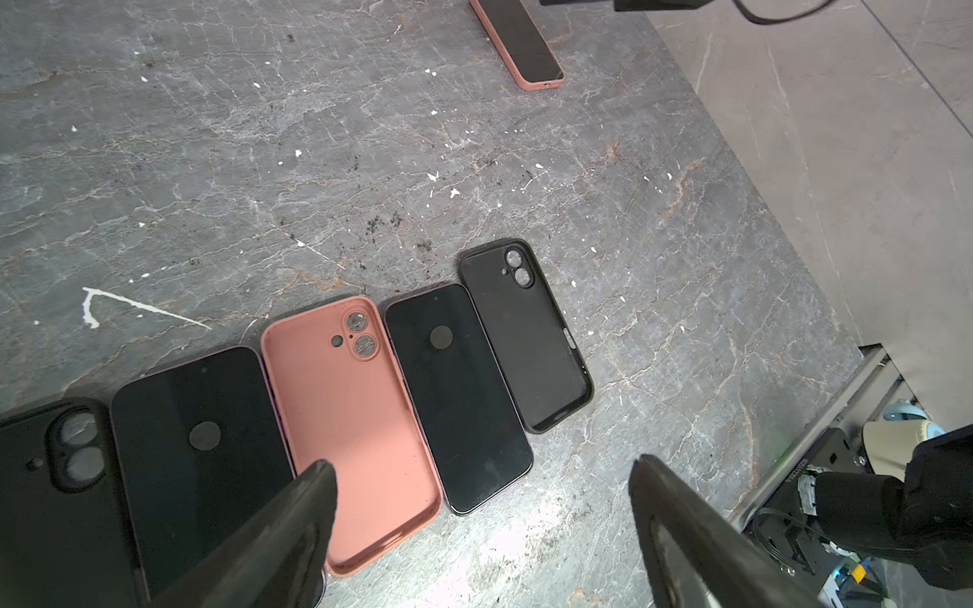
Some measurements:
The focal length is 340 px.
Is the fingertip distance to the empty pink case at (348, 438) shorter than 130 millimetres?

No

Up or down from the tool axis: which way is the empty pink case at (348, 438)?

Down

